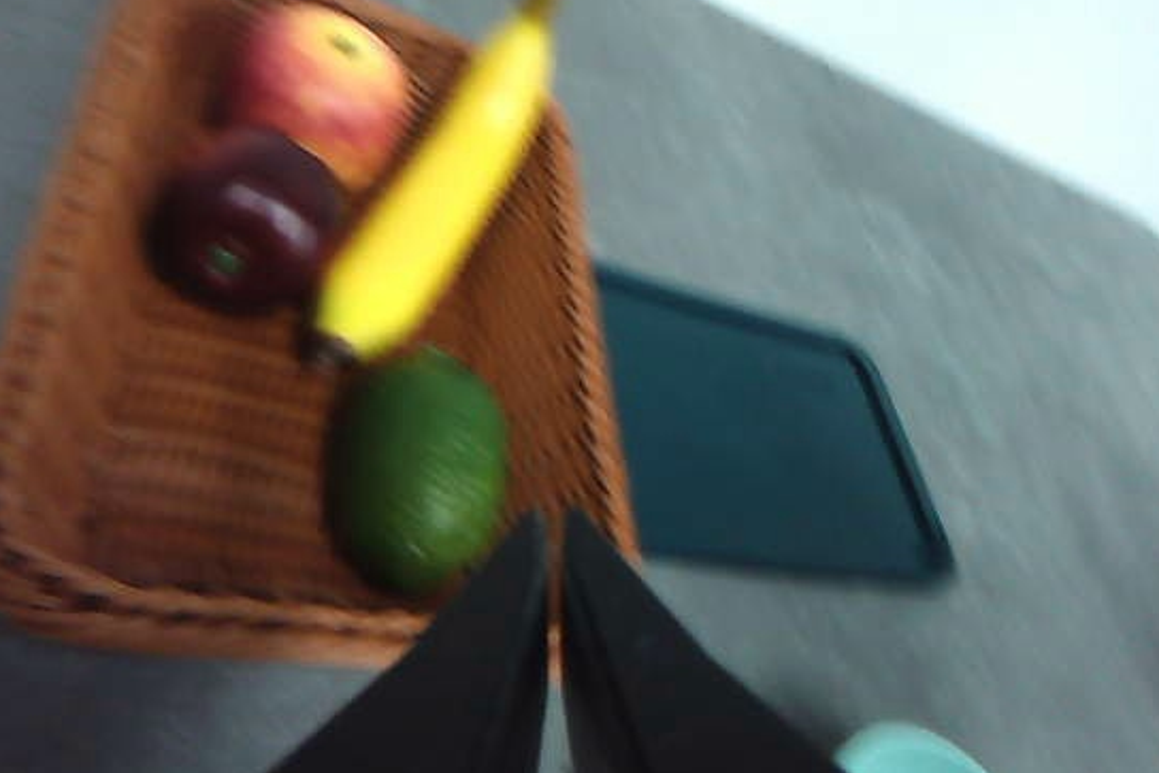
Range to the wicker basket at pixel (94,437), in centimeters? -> 29.5
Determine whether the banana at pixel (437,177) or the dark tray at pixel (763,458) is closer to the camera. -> banana
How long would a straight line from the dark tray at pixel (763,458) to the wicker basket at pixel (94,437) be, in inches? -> 12.4
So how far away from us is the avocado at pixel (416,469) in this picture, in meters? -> 0.299
